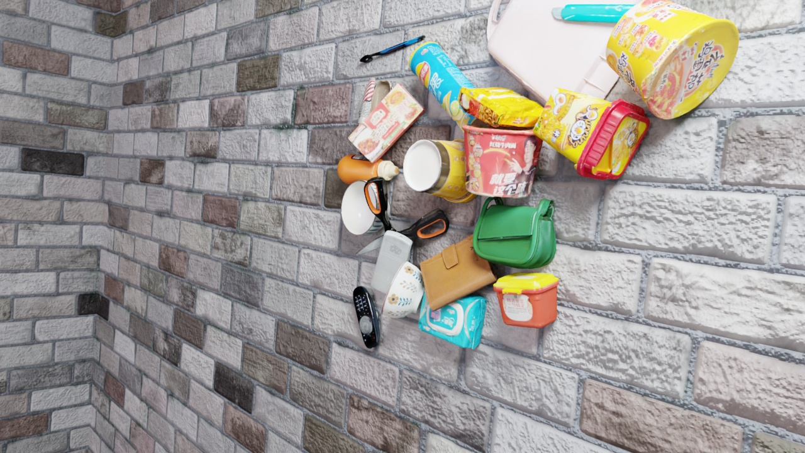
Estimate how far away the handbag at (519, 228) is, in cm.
96.5
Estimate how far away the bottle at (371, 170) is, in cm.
123.0
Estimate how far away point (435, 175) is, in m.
0.989
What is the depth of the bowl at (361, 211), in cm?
122.0
